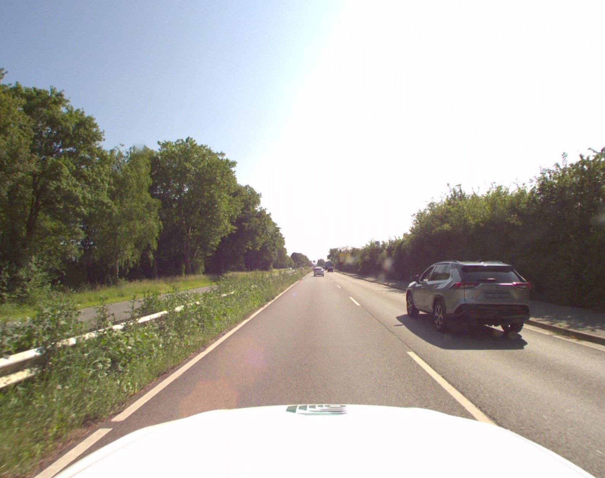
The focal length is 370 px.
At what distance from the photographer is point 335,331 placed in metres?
8.45

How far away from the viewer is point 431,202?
28.7 metres

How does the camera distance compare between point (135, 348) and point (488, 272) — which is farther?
point (488, 272)

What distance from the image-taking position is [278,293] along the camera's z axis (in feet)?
65.4

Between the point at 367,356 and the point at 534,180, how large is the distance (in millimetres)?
13343

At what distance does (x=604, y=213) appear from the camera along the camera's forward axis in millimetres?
11419

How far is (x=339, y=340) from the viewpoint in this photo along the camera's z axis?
7.31m

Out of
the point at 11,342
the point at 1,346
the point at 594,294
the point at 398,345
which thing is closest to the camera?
the point at 1,346

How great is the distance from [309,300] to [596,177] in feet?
37.6

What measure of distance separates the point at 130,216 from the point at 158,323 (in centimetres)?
2523

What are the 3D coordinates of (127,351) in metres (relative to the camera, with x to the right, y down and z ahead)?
(-2.31, 1.48, 4.84)

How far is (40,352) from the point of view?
3.99 meters

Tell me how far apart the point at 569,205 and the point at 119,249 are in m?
29.6

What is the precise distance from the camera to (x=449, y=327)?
301 inches

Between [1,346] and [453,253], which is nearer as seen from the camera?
[1,346]

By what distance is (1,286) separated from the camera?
18.5 m

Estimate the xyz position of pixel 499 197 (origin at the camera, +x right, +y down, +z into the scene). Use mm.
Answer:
(9644, -1979, 17920)

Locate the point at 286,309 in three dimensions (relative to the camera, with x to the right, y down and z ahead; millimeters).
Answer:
(-544, 2500, 12990)

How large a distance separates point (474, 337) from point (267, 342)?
435cm

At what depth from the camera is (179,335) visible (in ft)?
21.5

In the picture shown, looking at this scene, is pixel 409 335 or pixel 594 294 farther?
pixel 594 294

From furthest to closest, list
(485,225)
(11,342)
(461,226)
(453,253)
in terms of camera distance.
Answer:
(453,253), (461,226), (485,225), (11,342)

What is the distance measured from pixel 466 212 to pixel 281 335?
14.4 metres
